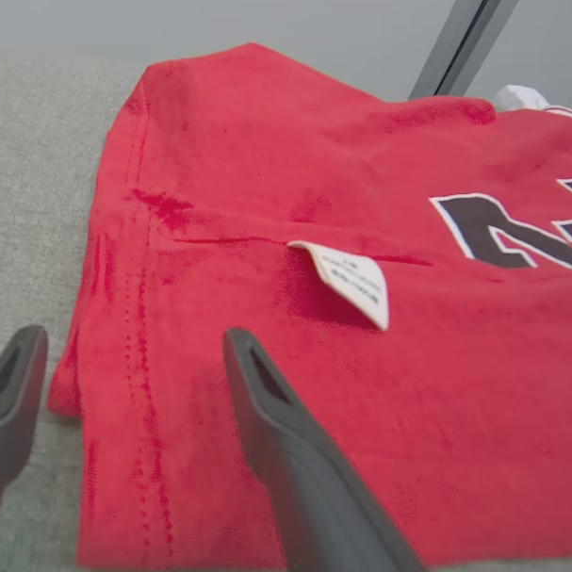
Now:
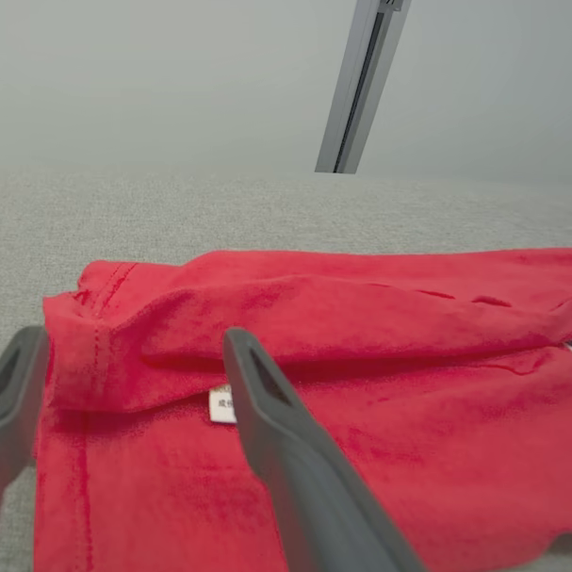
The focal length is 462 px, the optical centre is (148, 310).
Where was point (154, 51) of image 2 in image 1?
out of view
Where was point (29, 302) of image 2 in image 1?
[73, 244]
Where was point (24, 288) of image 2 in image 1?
[65, 220]
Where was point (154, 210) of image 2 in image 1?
hidden
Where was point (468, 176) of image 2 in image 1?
out of view
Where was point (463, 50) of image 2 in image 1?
out of view
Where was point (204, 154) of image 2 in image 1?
hidden
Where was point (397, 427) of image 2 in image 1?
out of view
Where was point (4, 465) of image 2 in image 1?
on the gripper
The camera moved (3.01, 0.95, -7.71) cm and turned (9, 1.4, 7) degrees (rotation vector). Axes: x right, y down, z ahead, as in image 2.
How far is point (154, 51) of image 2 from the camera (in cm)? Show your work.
Same point in image 1: out of view, so can't triangulate
Depth ≈ 61.2 cm
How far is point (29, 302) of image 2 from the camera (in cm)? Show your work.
Same point in image 1: (73, 244)
Lens distortion: small
Without the rotation = (73, 244) rotated by (-9, -1.4, -7) degrees = (59, 327)
Disparity in x = 59 - 29 = 30 px
Pixels from centre = 59 - 148 = -89 px
Depth = (focal length × move right - pixels from centre × move ahead) / disparity = (462 × 3.01 - (-89) × (-7.71)) / 30 = (1390.62 - 686.19) / 30 = 704.43 / 30 = 23.5 cm
